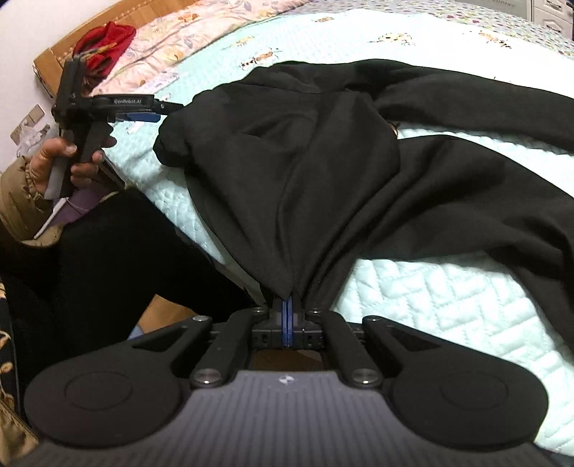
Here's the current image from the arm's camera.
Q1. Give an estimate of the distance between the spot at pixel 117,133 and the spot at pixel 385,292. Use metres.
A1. 0.741 m

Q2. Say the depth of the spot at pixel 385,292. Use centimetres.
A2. Its depth is about 17.8 cm.

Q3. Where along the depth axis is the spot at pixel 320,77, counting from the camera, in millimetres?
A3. The spot at pixel 320,77 sits about 317 mm away.

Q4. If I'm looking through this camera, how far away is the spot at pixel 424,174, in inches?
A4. That's 7.6 in.

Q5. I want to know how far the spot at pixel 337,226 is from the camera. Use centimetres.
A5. Maybe 17.8 cm.

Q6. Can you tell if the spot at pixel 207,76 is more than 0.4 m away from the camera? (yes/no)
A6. Yes.

